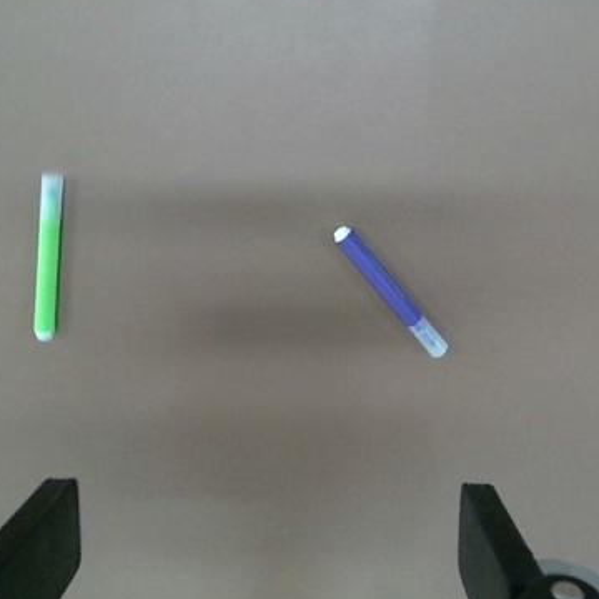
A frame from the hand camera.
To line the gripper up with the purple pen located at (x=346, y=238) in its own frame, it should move 1.4 inches to the right and 1.7 inches up.
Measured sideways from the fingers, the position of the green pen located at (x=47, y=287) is 7.8 inches to the left.
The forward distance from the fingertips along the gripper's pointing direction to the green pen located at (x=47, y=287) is 13.5 inches.
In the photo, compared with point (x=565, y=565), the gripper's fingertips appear higher.
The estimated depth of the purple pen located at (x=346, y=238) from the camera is 19.5 inches.
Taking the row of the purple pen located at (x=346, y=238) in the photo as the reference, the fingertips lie below it.
